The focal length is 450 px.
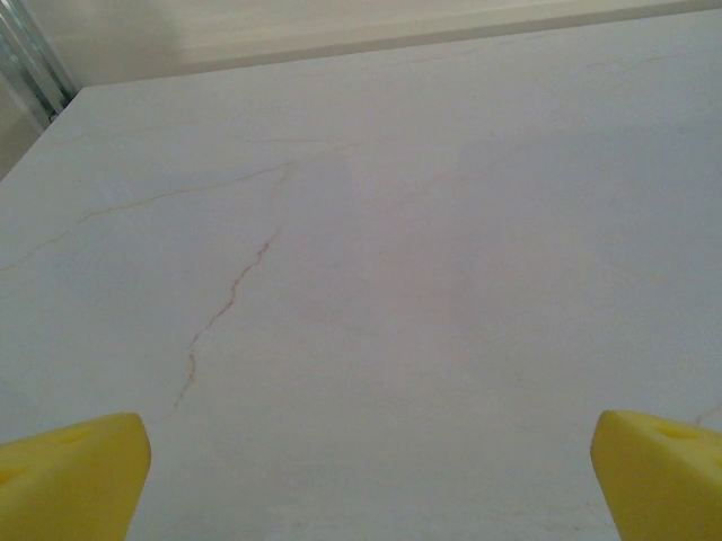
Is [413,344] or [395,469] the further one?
[413,344]

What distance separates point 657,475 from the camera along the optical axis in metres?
0.074

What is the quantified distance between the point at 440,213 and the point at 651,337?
10.9 cm

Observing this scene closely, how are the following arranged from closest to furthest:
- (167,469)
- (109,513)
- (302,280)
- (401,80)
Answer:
1. (109,513)
2. (167,469)
3. (302,280)
4. (401,80)

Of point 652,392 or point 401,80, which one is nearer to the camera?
point 652,392

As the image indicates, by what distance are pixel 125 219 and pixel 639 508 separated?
0.275 m

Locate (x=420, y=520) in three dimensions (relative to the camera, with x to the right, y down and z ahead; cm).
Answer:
(1.9, 7.9, 13.9)

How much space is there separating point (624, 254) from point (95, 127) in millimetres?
376

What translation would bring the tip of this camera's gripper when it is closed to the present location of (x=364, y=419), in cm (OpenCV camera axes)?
(0.0, 2.0, 7.0)

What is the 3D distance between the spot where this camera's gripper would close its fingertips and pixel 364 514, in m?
0.066

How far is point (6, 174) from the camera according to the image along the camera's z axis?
1.115ft

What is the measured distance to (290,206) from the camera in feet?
0.822

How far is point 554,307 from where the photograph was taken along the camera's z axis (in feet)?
0.608

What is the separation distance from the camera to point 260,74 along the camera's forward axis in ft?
1.219

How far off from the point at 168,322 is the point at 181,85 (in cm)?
26.0

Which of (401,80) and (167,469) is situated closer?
(167,469)

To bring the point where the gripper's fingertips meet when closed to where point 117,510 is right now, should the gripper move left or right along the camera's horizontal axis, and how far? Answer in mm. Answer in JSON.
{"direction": "left", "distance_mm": 49}

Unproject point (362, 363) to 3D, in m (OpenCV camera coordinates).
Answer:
(0.000, 0.038, 0.179)

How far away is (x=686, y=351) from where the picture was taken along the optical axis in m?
0.165

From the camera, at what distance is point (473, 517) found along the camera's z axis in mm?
138

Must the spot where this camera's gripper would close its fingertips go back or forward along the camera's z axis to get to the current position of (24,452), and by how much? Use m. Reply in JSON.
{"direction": "back", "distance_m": 0.019}

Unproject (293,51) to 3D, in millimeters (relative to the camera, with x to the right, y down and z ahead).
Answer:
(-62, -200, 403)

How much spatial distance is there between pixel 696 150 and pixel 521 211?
0.108 m

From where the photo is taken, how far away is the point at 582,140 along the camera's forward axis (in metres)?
0.258

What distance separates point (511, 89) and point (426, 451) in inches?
10.06

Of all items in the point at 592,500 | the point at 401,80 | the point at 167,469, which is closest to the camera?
the point at 592,500

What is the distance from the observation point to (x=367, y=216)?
237 mm
